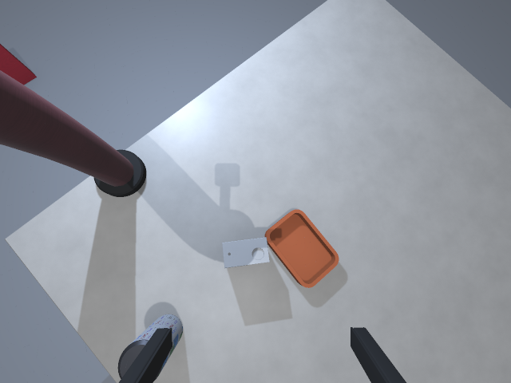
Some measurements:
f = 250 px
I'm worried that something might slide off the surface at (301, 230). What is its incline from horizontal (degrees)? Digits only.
0

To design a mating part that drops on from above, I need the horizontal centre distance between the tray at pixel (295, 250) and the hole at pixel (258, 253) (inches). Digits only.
3.4

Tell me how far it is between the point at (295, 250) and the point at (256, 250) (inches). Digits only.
3.9

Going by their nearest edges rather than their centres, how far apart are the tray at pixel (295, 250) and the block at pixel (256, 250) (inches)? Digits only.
0.2

